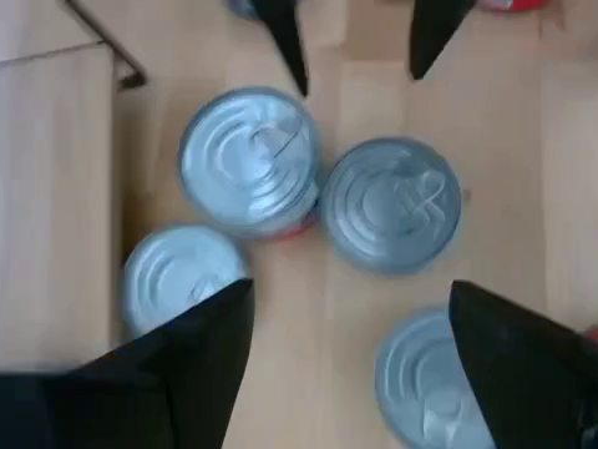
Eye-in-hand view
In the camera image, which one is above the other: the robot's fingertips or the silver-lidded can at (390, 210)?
The silver-lidded can at (390, 210)

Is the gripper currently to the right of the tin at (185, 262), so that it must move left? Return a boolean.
True

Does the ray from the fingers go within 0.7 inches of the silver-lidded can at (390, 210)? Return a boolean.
False

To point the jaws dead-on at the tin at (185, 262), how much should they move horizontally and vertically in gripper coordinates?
9.7 centimeters to the left, 5.6 centimeters down

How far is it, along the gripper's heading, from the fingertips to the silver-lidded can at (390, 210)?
14.1 centimeters

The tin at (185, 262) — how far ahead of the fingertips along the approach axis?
14.3 centimeters

